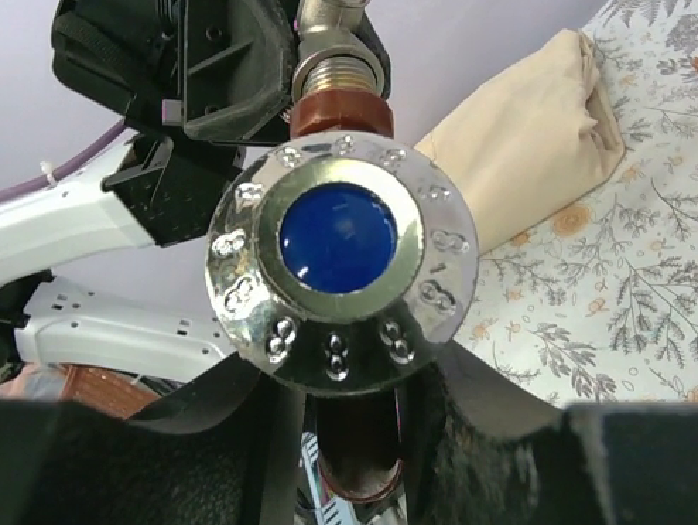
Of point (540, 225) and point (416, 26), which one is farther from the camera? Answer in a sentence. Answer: Of the two, point (416, 26) and point (540, 225), the farther is point (416, 26).
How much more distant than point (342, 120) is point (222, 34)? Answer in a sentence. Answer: The depth gap between point (342, 120) and the farther point (222, 34) is 88 millimeters.
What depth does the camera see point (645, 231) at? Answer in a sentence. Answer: The camera's distance to point (645, 231) comes out to 455 millimeters.
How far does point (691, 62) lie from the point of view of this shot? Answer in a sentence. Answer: In this image, the depth of point (691, 62) is roughly 523 millimeters.
